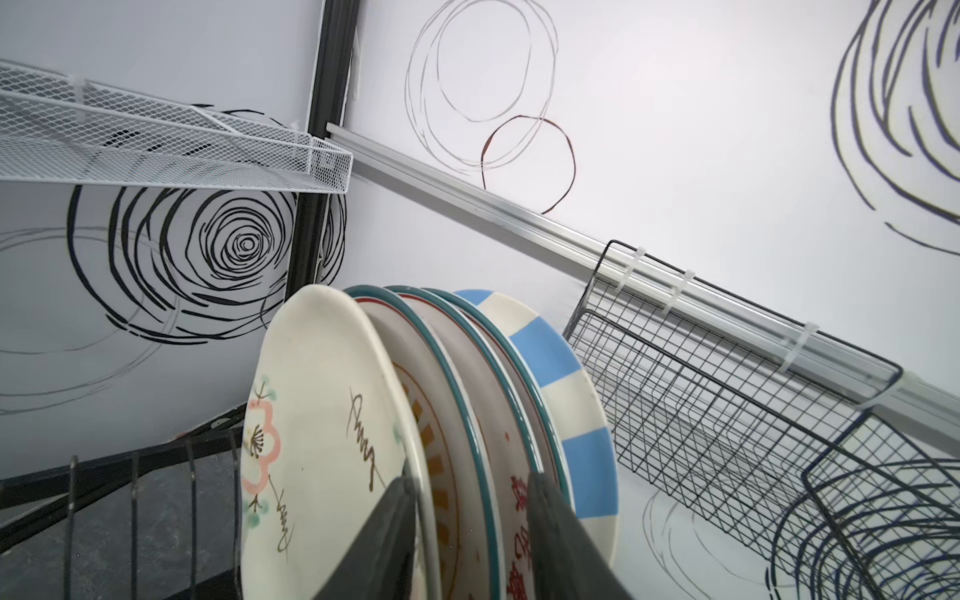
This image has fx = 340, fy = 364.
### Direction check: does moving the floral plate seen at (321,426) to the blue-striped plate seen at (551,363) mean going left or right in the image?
right

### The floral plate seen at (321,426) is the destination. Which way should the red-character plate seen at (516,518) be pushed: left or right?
left

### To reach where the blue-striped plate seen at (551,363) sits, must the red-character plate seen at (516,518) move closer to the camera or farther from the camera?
farther

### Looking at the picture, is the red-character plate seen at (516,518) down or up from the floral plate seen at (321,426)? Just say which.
down

